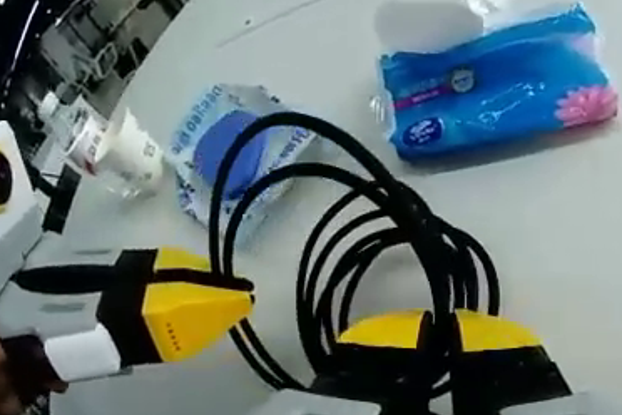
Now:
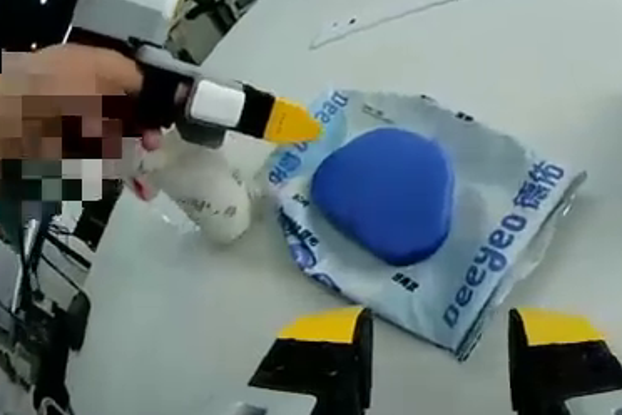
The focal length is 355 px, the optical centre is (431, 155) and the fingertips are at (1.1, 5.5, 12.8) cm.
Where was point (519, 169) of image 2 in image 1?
[294, 134]
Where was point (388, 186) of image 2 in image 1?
[227, 149]
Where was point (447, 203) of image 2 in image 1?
[253, 161]
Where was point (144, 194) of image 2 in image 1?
[93, 171]
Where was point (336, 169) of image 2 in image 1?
[204, 140]
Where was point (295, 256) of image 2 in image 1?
[180, 201]
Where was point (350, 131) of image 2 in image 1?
[219, 113]
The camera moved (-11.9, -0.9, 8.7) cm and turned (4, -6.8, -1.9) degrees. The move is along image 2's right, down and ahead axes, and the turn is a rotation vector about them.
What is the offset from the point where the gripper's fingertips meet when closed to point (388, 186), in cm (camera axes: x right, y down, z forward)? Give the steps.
Same point in image 1: (227, 149)
Lens distortion: too large to triangulate
Depth ≈ 20.3 cm
Right of the camera = (x − centre x) × depth / focal length = (388 − 431) × 20.3 / 355 = -2.5 cm
Down from the camera = (y − centre y) × depth / focal length = (186 − 155) × 20.3 / 355 = 1.8 cm
From the fingertips = (right, down, depth) − fingertips = (-2.5, 1.8, 20.3) − (1.1, 5.5, 12.8) = (-3.6, -3.7, 7.5) cm
Between the fingers? no
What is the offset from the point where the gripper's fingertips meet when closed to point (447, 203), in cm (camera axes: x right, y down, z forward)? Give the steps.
Same point in image 1: (253, 161)
Lens distortion: too large to triangulate
Depth ≈ 18.5 cm
Right of the camera = (x − centre x) × depth / focal length = (447 − 431) × 18.5 / 355 = 0.8 cm
Down from the camera = (y − centre y) × depth / focal length = (203 − 155) × 18.5 / 355 = 2.5 cm
From the fingertips = (right, down, depth) − fingertips = (0.8, 2.5, 18.5) − (1.1, 5.5, 12.8) = (-0.3, -3.0, 5.7) cm
Between the fingers? no
